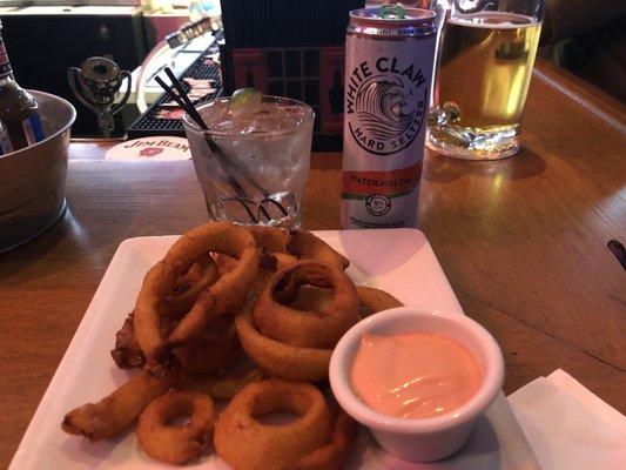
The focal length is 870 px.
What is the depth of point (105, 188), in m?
0.675
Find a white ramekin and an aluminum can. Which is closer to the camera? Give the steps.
White ramekin: at (424, 429), depth ≈ 39.0 cm
Aluminum can: at (384, 116), depth ≈ 52.9 cm
Compare the depths: 39.0 < 52.9
Closer: white ramekin
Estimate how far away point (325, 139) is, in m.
0.725
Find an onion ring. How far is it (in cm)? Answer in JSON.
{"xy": [206, 300], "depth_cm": 44.7}
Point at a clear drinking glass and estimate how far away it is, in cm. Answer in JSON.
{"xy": [253, 160], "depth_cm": 56.8}
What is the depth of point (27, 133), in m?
0.590
